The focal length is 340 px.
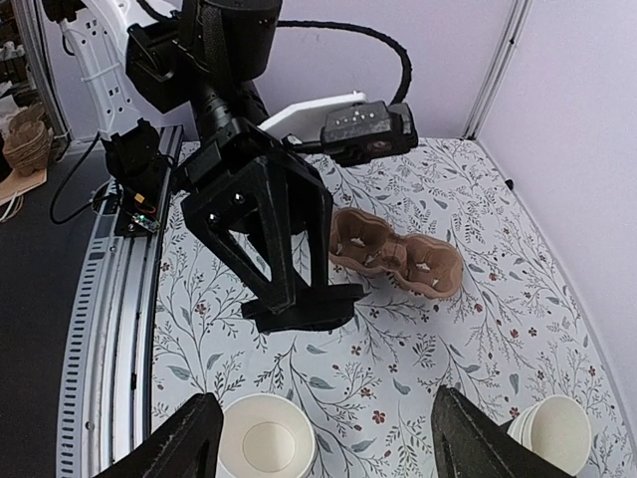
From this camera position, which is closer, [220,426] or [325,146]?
[220,426]

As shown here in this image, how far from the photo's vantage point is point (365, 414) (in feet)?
1.22

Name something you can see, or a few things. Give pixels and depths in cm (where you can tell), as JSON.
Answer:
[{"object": "cup", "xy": [264, 450]}, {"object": "black lid", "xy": [299, 307]}, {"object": "brown two-cup carrier", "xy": [393, 254], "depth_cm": 47.1}]

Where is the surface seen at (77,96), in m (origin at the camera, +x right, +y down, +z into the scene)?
(-0.528, -0.306, 0.564)

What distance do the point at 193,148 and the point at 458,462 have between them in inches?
27.16

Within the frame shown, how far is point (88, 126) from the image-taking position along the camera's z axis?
2.063ft

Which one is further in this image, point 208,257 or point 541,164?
point 541,164

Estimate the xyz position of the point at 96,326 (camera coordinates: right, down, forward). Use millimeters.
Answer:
(-313, 125, 393)

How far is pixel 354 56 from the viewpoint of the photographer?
2.109ft

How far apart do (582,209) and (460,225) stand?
25.4 centimetres

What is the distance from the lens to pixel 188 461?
0.07m

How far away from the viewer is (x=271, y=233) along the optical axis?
6.95 inches

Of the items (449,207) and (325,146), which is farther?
(449,207)

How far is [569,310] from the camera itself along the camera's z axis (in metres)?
0.49

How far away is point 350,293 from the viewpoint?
0.727 feet

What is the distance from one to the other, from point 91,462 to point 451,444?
42.8 centimetres

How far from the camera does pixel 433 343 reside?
439 millimetres

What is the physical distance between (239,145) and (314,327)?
12.3 centimetres
